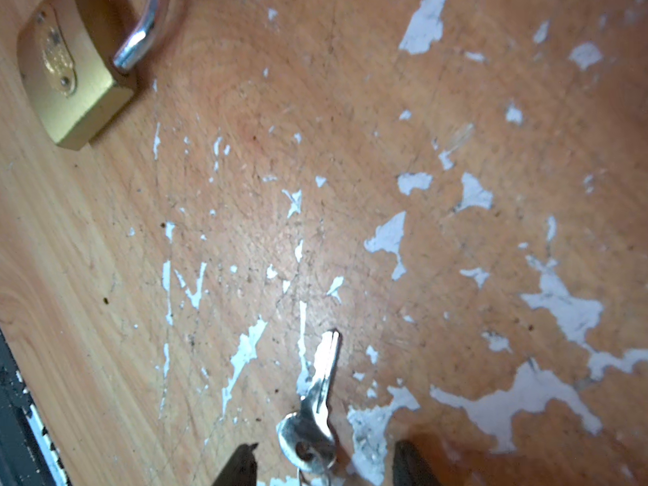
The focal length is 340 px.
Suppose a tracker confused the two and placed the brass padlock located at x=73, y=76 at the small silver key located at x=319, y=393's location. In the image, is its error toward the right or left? Right.
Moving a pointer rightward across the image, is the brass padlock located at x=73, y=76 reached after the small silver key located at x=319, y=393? No.
